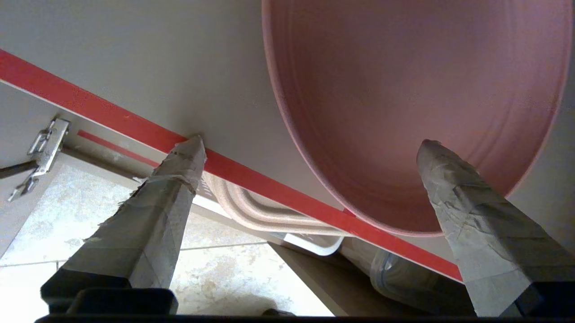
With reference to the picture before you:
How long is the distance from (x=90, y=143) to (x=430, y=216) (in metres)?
0.510

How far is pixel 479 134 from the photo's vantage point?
191mm

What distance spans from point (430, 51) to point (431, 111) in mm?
36

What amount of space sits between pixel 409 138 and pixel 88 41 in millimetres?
164

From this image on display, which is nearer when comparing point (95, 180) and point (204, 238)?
point (95, 180)

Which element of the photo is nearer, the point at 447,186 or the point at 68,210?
the point at 447,186

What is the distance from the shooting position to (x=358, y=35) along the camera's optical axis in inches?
6.05

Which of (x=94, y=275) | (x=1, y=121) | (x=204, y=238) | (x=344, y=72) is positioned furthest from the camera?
(x=204, y=238)

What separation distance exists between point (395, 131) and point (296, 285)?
0.653m

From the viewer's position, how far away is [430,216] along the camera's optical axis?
160 mm

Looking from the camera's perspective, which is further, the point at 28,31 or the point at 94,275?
the point at 28,31

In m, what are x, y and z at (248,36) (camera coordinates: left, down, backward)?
(0.018, -0.057, -0.129)

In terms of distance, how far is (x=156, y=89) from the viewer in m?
0.118

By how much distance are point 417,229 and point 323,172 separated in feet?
0.217

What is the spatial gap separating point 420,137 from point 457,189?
8.7 cm

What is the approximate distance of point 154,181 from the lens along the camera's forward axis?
0.312ft

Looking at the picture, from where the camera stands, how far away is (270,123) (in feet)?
0.454

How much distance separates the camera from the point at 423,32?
171 mm

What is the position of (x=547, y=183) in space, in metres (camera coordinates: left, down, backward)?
(-0.209, 0.014, -0.234)

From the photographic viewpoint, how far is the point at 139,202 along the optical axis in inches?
3.41

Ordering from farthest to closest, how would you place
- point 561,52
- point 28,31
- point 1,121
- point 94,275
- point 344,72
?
point 1,121, point 561,52, point 344,72, point 28,31, point 94,275

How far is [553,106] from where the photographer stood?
0.181 meters

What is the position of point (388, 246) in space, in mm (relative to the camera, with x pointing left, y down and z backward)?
(-62, 50, -182)
